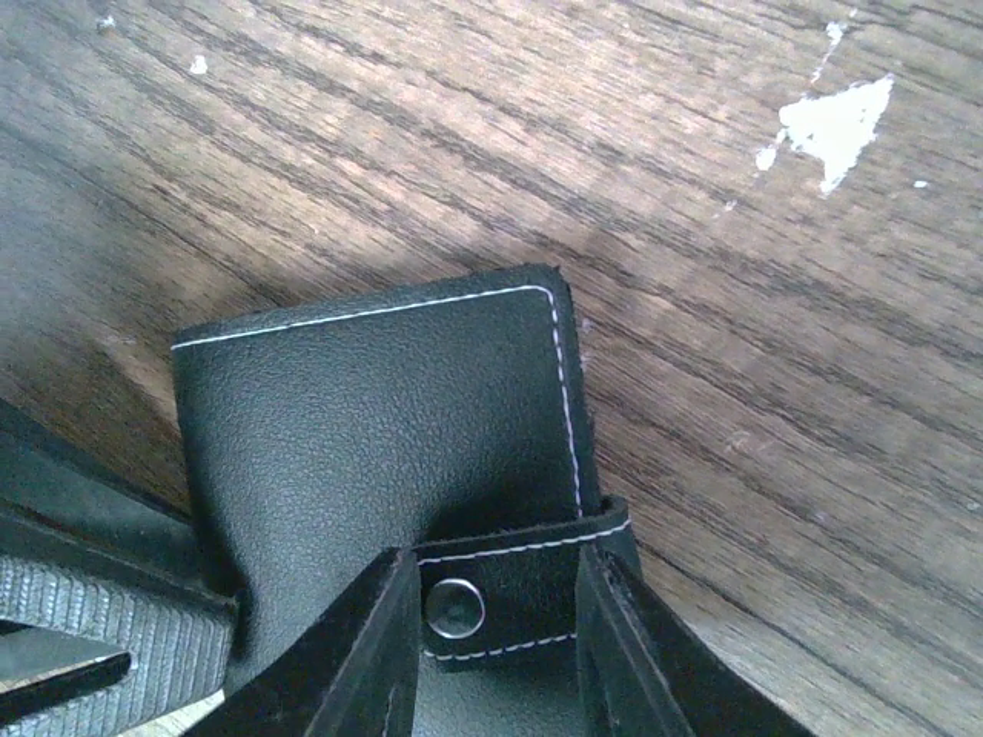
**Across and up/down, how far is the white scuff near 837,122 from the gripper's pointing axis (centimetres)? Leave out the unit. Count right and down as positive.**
[6, -7]

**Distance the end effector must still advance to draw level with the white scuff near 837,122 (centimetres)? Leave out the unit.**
3

